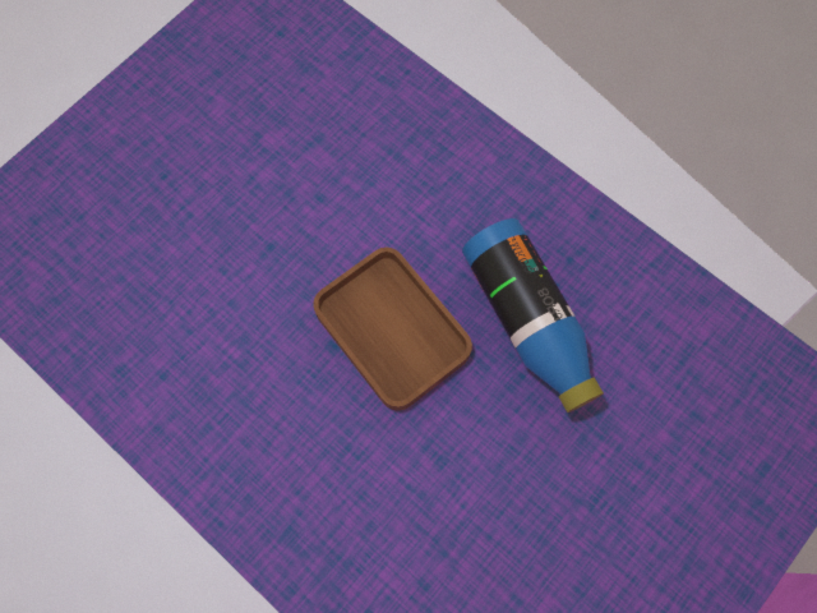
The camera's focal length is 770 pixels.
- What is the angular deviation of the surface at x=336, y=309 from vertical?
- approximately 90 deg
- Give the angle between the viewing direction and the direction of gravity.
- approximately 18 deg
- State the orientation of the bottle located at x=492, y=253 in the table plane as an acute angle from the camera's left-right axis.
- approximately 64 deg
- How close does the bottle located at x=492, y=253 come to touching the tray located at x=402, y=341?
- approximately 2.6 cm
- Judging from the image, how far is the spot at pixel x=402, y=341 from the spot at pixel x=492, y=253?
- approximately 9.8 cm
